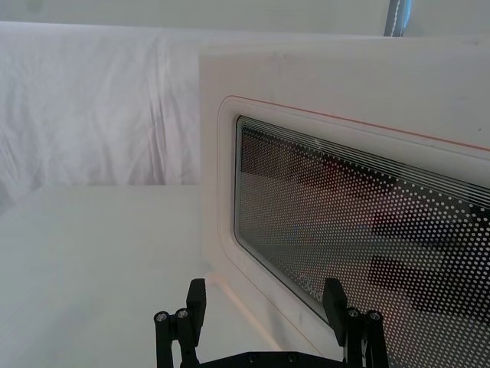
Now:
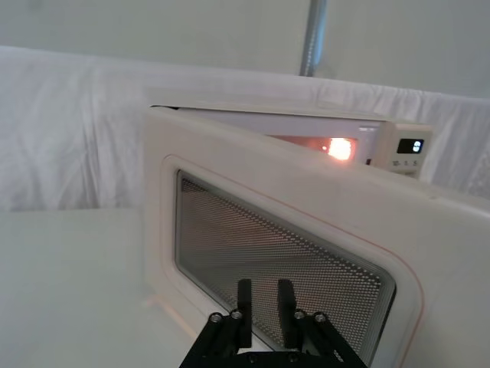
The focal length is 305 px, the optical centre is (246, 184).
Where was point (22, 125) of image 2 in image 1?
[96, 101]
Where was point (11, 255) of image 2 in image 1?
[79, 223]
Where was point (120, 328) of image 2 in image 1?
[173, 304]
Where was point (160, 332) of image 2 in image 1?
[215, 313]
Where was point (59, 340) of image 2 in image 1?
[111, 309]
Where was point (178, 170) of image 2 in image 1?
[238, 117]
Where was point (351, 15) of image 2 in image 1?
out of view
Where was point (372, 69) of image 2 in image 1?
[479, 27]
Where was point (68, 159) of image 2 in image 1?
[136, 135]
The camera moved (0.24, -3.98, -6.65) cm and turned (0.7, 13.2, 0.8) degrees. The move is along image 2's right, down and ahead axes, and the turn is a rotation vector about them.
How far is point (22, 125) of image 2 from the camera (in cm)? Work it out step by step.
Same point in image 1: (96, 101)
Lens distortion: small
With the camera's turn undone = (96, 101) rotated by (-0.7, -13.2, -0.8) degrees = (-5, 95)
Disparity in y = 95 - 125 = -30 px
Pixels from centre = 95 - 184 = -89 px
Depth = (focal length · move down - pixels from centre · move ahead) / disparity = (305 · (-3.98) - (-89) · (-6.65)) / (-30) = (-1213.9 - 591.85) / (-30) = -1805.75 / (-30) = 60.2 cm
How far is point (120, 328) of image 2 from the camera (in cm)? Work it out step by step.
Same point in image 1: (173, 304)
Lens distortion: small
With the camera's turn undone = (173, 304) rotated by (-0.7, -13.2, -0.8) degrees = (94, 321)
Disparity in x = 94 - 120 = -26 px
Pixels from centre = 94 - 246 = -152 px
Depth = (focal length · move right - pixels from centre · move ahead) / disparity = (305 · 0.24 - (-152) · (-6.65)) / (-26) = (73.2 - 1010.8) / (-26) = -937.6 / (-26) = 36.1 cm
